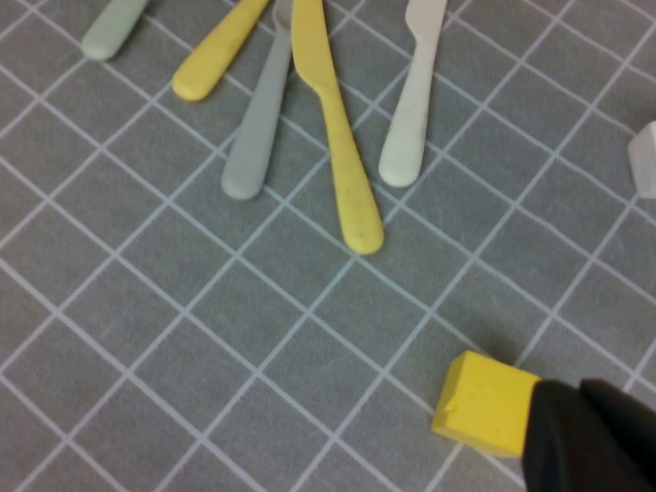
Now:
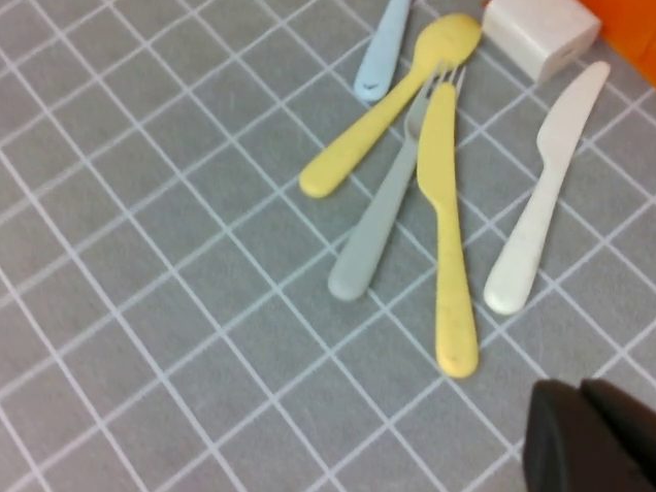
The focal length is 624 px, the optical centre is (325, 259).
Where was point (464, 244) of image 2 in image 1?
[353, 128]
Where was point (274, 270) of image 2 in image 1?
[162, 182]
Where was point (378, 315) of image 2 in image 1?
[278, 209]
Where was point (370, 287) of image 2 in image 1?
[266, 183]
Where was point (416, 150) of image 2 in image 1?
[289, 39]
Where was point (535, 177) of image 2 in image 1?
[409, 55]
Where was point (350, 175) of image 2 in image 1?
[225, 75]
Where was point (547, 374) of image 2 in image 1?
[451, 238]
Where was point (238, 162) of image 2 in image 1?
[101, 77]
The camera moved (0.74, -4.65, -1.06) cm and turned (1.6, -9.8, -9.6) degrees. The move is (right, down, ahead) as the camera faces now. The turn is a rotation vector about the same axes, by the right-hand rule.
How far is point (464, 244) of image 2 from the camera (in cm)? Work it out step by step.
In image 1: (353, 128)
Lens distortion: small
With the camera's turn undone = (353, 128) rotated by (-1.6, 9.8, 9.6) degrees = (482, 159)
Parallax in y = 159 - 244 = -85 px
Pixels from centre = 159 - 259 = -100 px
Depth = (focal length * move down - pixels from centre * move ahead) / parallax = (624 * (-4.65) - (-100) * (-1.06)) / (-85) = (-2901.6 - 106) / (-85) = -3007.6 / (-85) = 35.4 cm
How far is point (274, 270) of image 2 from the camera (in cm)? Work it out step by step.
In image 1: (162, 182)
Lens distortion: small
With the camera's turn undone = (162, 182) rotated by (-1.6, 9.8, 9.6) degrees = (285, 185)
Parallax in y = 185 - 270 = -85 px
Pixels from centre = 185 - 259 = -74 px
Depth = (focal length * move down - pixels from centre * move ahead) / parallax = (624 * (-4.65) - (-74) * (-1.06)) / (-85) = (-2901.6 - 78.44) / (-85) = -2980.04 / (-85) = 35.1 cm
